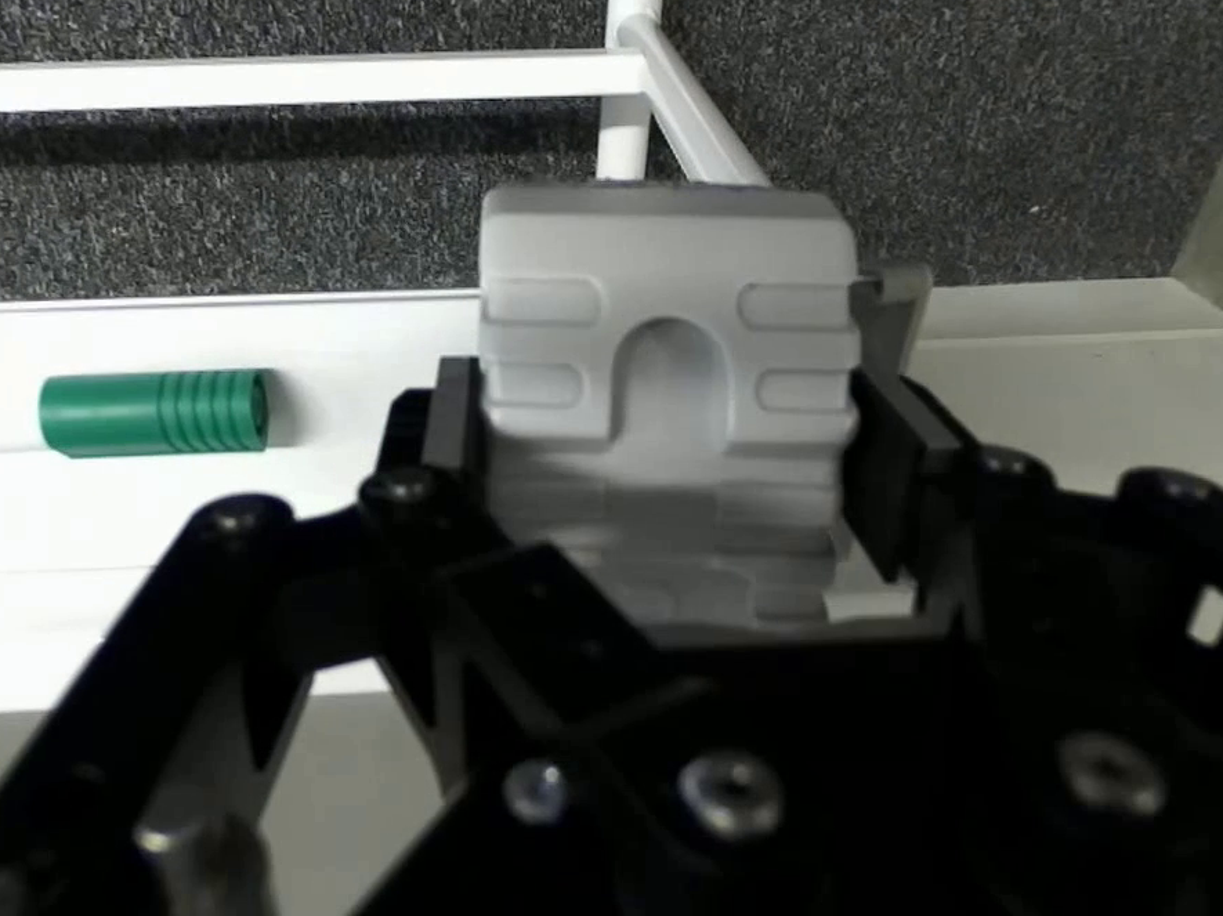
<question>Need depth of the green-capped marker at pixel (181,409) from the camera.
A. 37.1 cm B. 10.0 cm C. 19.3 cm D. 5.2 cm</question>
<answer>C. 19.3 cm</answer>
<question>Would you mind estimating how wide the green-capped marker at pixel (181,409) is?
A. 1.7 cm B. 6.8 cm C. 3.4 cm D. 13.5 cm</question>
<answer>A. 1.7 cm</answer>
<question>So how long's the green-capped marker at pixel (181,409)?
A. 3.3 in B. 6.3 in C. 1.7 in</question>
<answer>C. 1.7 in</answer>
